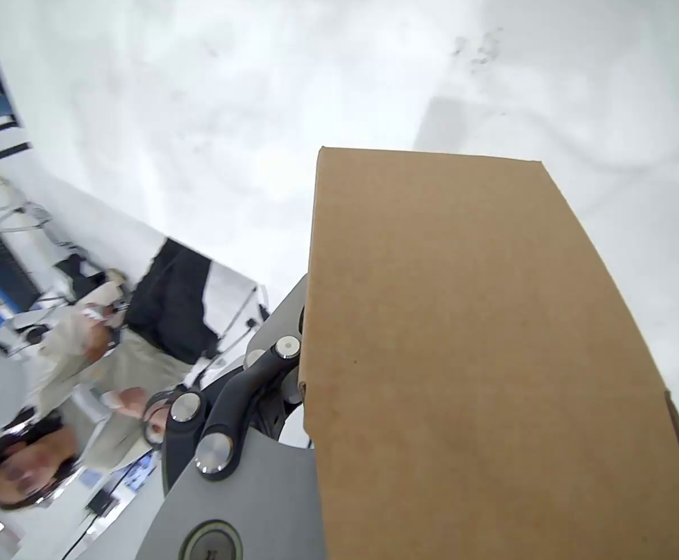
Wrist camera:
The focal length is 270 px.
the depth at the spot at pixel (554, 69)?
around 12.9 centimetres
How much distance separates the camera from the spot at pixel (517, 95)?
around 14.3 centimetres
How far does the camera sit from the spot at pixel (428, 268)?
around 6.7 centimetres
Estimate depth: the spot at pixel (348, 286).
around 6.3 centimetres
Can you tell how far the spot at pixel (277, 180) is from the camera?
around 24.4 centimetres
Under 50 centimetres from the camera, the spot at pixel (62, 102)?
yes
